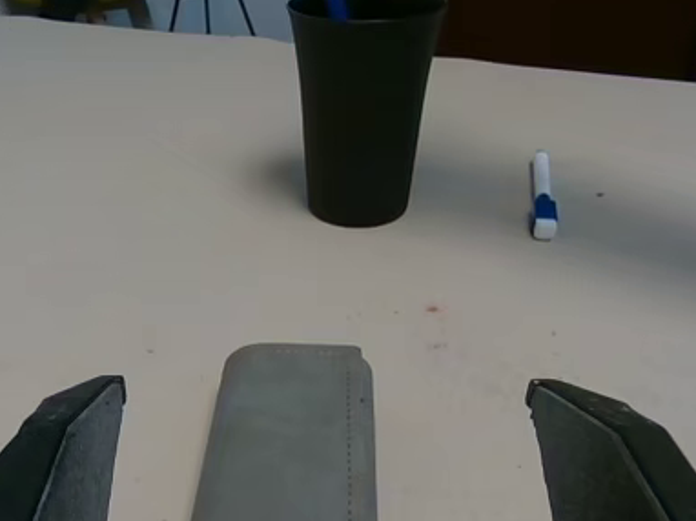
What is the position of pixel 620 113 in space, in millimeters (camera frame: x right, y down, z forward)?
(198, -106, 566)

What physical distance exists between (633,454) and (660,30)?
202.4 centimetres

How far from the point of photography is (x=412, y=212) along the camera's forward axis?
42.6cm

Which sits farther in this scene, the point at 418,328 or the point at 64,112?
the point at 64,112

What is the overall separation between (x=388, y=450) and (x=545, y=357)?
0.089 m

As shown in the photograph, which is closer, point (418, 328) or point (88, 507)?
point (88, 507)

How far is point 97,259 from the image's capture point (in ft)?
1.229

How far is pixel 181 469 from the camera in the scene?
249 mm

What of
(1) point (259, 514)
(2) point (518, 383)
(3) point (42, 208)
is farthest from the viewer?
(3) point (42, 208)

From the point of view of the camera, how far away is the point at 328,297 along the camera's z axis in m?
0.348

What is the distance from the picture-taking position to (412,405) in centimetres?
28.4

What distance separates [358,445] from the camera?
231 millimetres

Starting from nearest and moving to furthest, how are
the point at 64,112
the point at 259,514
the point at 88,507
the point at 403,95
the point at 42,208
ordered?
the point at 88,507 < the point at 259,514 < the point at 403,95 < the point at 42,208 < the point at 64,112

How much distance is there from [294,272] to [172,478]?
14.5 centimetres

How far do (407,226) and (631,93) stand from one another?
292 millimetres

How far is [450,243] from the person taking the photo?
397 millimetres

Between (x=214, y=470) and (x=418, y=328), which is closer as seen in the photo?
(x=214, y=470)

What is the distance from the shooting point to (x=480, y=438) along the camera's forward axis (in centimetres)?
26.9

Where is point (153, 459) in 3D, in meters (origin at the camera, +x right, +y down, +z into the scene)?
(-0.071, 0.073, 0.252)

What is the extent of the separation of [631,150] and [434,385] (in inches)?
11.41

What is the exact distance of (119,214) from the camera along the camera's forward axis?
418 millimetres

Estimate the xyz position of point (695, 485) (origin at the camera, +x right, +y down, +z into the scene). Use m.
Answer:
(0.041, 0.027, 0.087)

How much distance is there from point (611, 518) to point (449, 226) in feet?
1.061
